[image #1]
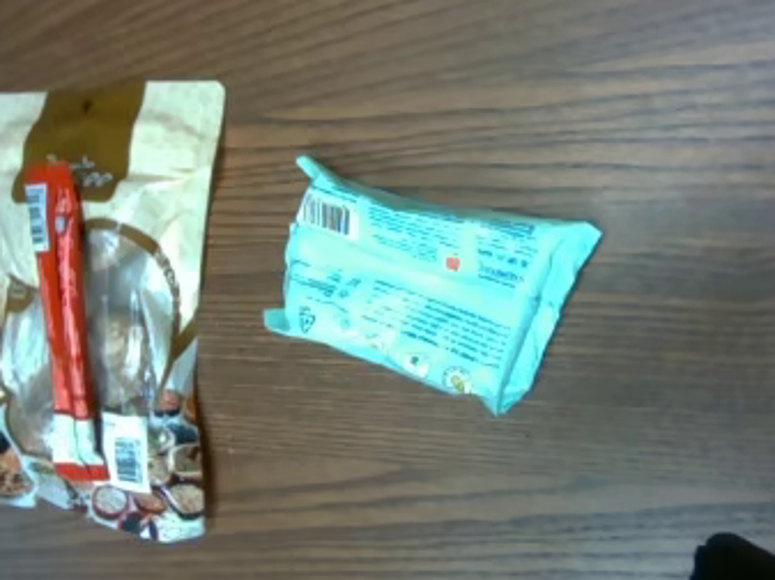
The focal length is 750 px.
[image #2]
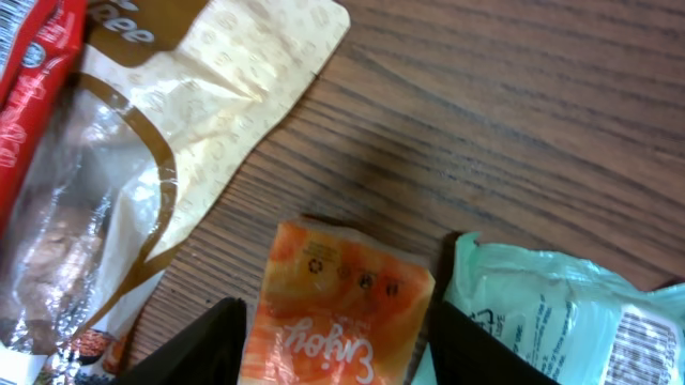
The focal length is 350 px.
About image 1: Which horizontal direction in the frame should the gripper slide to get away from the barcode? right
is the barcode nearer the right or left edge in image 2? right
